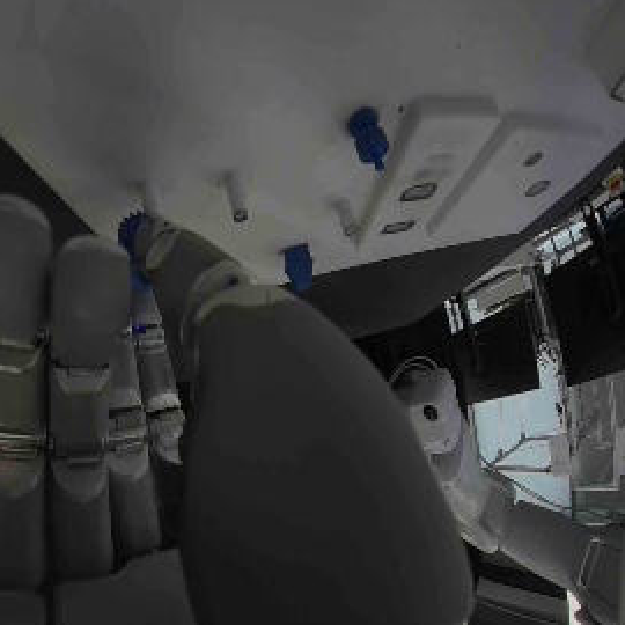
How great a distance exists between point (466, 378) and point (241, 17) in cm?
174.2

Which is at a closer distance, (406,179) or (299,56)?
(299,56)

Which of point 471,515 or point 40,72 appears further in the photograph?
point 471,515

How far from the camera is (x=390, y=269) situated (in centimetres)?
33.9

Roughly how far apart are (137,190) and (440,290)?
1.560ft

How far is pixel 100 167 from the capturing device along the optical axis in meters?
0.100

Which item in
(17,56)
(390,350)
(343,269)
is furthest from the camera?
(390,350)

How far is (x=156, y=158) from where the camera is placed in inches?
4.37

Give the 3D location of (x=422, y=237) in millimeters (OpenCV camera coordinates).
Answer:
(96, -52, 269)

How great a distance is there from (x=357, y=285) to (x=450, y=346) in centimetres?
138.9

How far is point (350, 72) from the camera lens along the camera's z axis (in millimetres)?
111

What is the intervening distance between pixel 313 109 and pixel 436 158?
7.6cm

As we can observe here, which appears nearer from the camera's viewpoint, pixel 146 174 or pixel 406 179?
pixel 146 174

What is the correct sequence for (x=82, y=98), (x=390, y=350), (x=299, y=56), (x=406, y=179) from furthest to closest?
(x=390, y=350) → (x=406, y=179) → (x=299, y=56) → (x=82, y=98)

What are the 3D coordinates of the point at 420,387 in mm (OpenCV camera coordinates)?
(120, 62, 337)

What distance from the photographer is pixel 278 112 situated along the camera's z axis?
0.117 metres

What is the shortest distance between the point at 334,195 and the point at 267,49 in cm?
9.6

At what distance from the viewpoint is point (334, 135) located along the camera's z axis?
13.9 cm

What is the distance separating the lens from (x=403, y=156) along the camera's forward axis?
0.152 metres

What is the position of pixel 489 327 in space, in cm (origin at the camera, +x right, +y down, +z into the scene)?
(92.3, 3.8, 153.7)

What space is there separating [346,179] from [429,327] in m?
1.561

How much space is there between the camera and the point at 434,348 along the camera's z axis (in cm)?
157.8

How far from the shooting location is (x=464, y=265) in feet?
1.329
